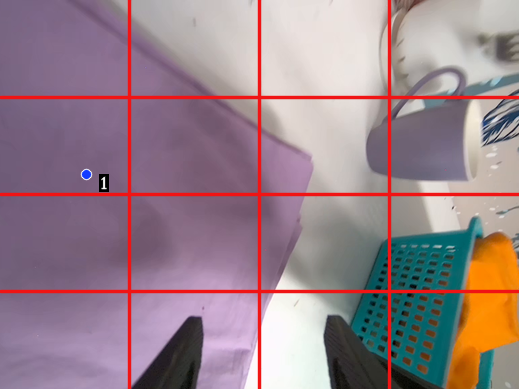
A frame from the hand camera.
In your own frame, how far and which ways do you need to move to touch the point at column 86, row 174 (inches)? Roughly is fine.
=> left: 4in, up: 2in, forward: 2in
